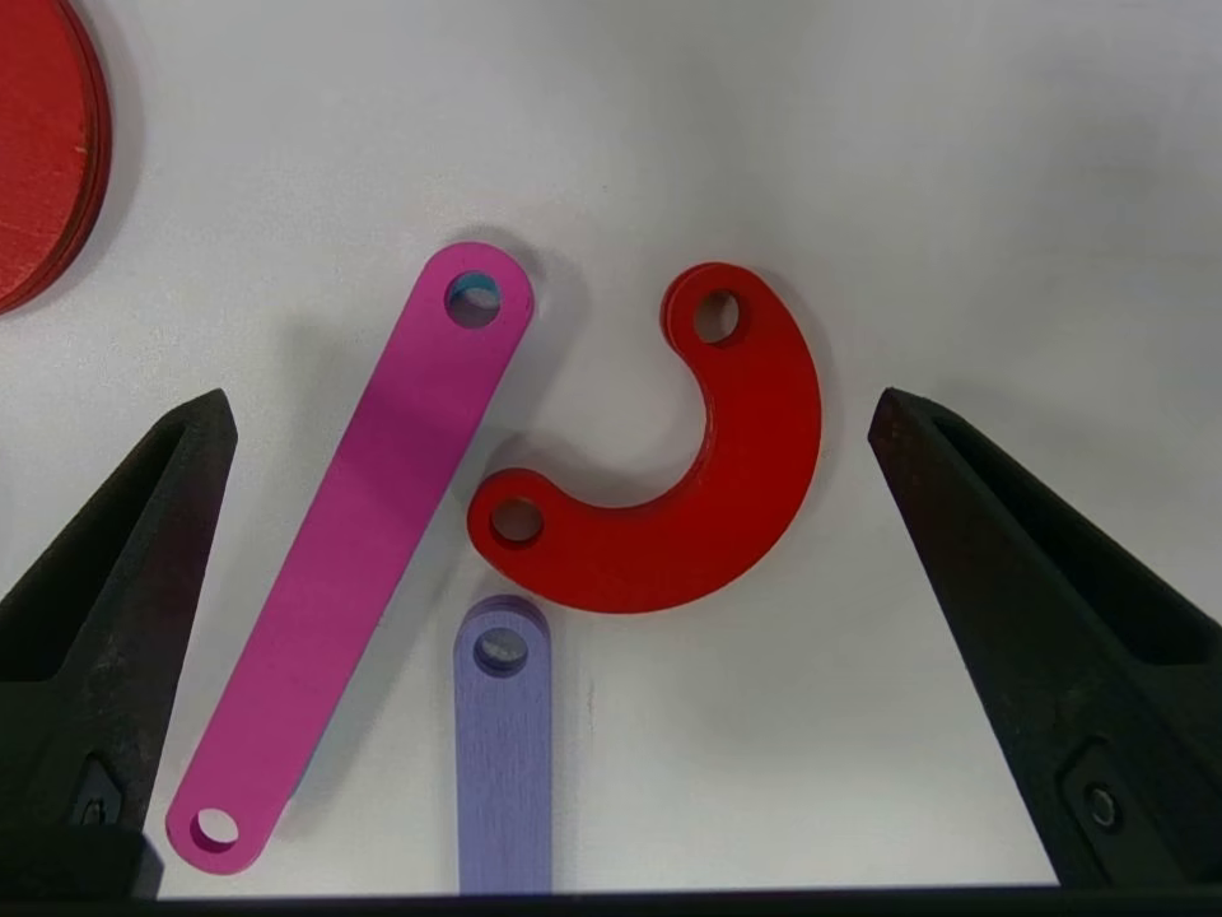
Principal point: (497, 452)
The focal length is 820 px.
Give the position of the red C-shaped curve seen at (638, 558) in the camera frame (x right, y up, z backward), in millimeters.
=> (25, -19, -148)
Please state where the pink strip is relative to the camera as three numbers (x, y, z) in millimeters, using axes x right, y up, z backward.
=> (-10, 14, -141)
